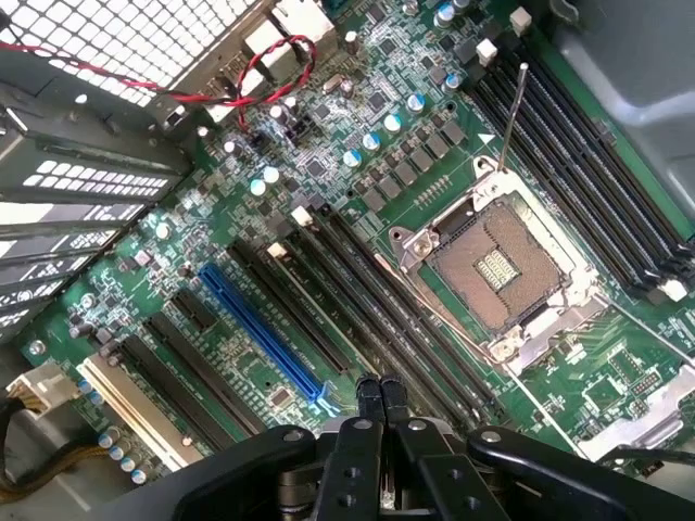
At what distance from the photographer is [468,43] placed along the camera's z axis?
0.206 m

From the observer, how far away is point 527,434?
0.765 ft

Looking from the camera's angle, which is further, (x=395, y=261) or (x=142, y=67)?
(x=395, y=261)

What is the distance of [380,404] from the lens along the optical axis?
0.131m

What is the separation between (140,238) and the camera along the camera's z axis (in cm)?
23.0

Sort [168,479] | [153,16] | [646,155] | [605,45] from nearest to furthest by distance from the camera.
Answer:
[168,479] → [153,16] → [605,45] → [646,155]

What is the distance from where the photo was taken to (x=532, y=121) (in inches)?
8.23

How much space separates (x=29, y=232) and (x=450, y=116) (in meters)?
0.191

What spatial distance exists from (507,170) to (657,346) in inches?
4.91

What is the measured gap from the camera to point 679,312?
22.2 cm

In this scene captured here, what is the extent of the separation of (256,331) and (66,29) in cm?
14.8

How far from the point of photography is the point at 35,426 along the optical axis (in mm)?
226

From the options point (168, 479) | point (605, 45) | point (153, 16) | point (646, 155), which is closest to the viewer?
point (168, 479)

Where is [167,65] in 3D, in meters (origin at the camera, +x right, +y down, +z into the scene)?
(-0.072, -0.080, 0.170)

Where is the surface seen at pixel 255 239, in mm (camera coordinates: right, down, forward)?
(-48, -14, 225)

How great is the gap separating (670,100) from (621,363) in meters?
0.132

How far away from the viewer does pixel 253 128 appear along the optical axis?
21.9 centimetres

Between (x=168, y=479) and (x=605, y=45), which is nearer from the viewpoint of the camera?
(x=168, y=479)

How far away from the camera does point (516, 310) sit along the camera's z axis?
0.733 ft

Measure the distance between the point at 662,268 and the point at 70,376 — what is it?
1.061 feet

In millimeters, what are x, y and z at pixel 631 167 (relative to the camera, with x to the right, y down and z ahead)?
(145, -50, 215)

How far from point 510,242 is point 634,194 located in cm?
6.4

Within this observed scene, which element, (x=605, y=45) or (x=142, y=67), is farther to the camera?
(x=605, y=45)
